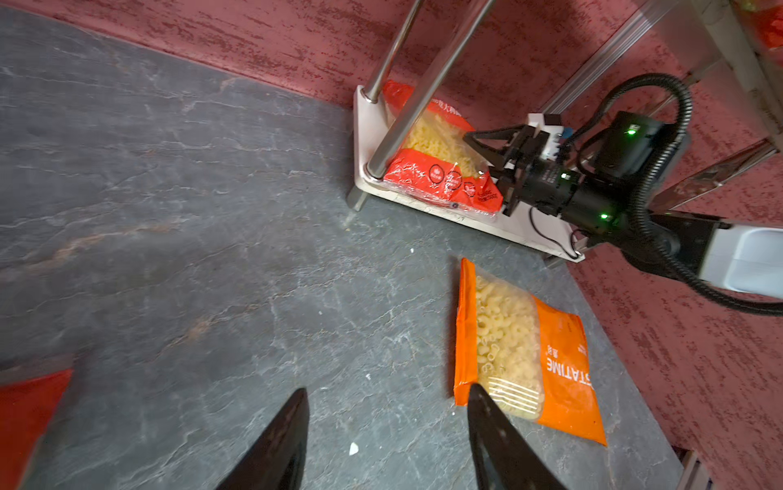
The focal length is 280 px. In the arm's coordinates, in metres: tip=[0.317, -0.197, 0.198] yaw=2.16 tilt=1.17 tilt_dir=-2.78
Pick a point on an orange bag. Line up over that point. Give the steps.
Orange bag: pixel (520, 342)
Where the gripper would land: (275, 441)
Offset right in the image: about 0.289 m
Offset up in the image: about 0.109 m
Image right, in the arm's axes = (cos(yaw), sin(yaw)) = (cos(2.16), sin(2.16)) = (-0.556, 0.831)
Image up, in the arm's axes = (-sin(yaw), cos(yaw)) = (-0.831, -0.556)
Move = offset right * image right + offset up * image up = 0.289 * (-0.556, 0.831) + 0.109 * (-0.831, -0.556) = (-0.251, 0.180) m
New position = tip + move = (0.317, -0.197) + (-0.251, 0.180) = (0.066, -0.017) m
Length of the move = sqrt((-0.251)^2 + 0.180^2) = 0.309 m
Already lined up (within 0.02 m)? 0.309 >= 0.02, so no
